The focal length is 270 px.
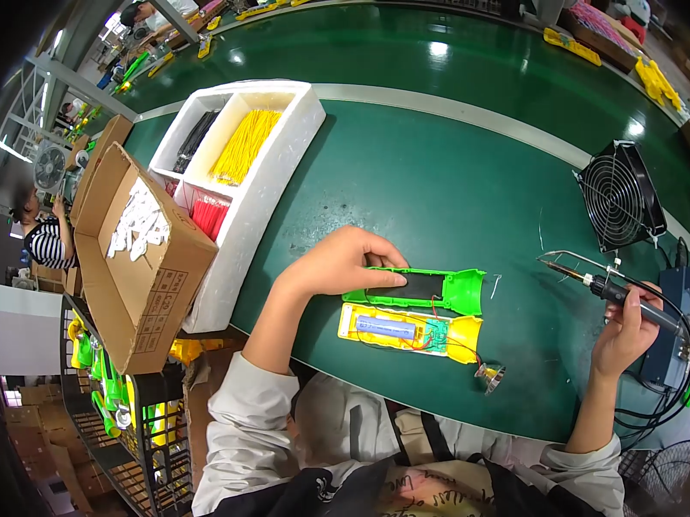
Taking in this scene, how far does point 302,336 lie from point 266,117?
339 mm

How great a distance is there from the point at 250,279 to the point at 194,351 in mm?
221

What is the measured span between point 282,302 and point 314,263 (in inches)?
2.10

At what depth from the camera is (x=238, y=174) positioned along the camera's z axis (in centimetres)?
35.7

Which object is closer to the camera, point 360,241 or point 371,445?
point 360,241

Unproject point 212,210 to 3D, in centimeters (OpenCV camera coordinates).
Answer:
(-17.5, -6.6, 31.5)

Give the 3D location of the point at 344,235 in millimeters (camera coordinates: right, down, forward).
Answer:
(-1, -24, 277)

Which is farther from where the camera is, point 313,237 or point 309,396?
point 309,396

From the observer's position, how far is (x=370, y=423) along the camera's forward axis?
38.2cm

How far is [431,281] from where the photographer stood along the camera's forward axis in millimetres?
290

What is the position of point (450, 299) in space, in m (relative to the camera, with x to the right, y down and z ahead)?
(0.120, 0.046, 0.283)

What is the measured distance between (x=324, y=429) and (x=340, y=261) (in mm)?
348

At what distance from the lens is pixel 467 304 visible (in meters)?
0.276

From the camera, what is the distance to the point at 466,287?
11.12 inches

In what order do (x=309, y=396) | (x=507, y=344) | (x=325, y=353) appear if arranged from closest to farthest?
(x=507, y=344), (x=325, y=353), (x=309, y=396)

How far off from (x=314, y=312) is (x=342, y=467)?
21.4 centimetres

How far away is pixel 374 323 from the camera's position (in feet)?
0.923

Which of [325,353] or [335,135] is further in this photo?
[335,135]

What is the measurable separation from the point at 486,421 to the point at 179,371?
493mm

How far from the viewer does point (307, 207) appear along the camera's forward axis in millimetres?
366

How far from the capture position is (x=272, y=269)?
0.364 meters

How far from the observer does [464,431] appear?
1.017ft

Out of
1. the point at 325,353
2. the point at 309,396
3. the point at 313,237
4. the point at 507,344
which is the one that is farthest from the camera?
the point at 309,396
